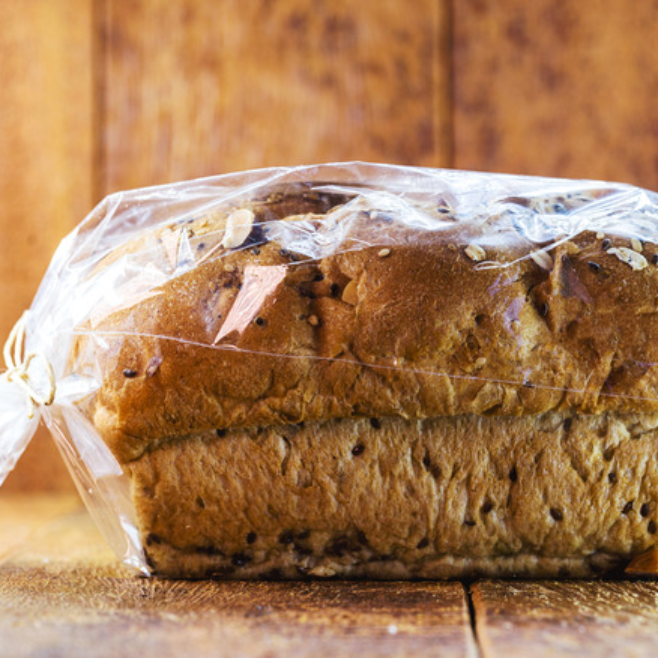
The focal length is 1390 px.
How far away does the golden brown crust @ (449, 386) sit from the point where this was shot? about 390 mm
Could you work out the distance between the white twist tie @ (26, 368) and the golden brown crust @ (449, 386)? about 125 mm
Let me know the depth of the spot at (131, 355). about 396 mm
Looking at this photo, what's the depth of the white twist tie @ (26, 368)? about 408 mm
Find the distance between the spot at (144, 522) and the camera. about 408 mm
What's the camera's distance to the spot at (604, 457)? about 407 mm
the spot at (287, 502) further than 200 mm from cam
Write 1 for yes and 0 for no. 1
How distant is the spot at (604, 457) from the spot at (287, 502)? about 93 mm
